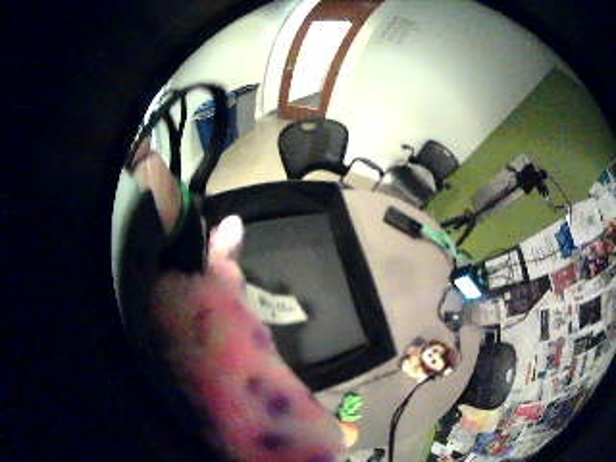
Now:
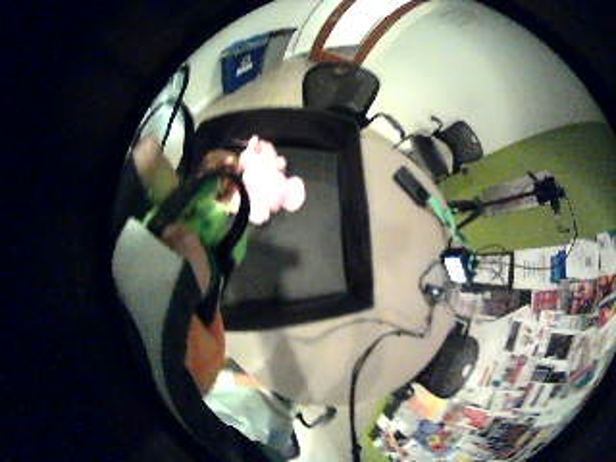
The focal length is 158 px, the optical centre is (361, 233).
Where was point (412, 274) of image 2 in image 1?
[428, 306]
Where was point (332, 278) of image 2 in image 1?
[349, 333]
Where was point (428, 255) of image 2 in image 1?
[437, 283]
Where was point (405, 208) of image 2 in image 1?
[402, 246]
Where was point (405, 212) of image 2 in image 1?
[403, 250]
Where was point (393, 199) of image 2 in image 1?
[389, 240]
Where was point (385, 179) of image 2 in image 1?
[377, 224]
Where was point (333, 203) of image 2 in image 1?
[333, 262]
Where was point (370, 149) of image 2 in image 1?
[354, 199]
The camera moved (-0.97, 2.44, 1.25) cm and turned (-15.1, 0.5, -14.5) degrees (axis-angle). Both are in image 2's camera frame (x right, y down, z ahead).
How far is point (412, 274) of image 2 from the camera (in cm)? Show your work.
Match in image 1: (428, 306)
Lens distortion: too large to triangulate
Depth ≈ 48.4 cm
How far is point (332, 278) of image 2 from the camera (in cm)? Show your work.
Match in image 1: (349, 333)
Lens distortion: too large to triangulate
Depth ≈ 35.3 cm
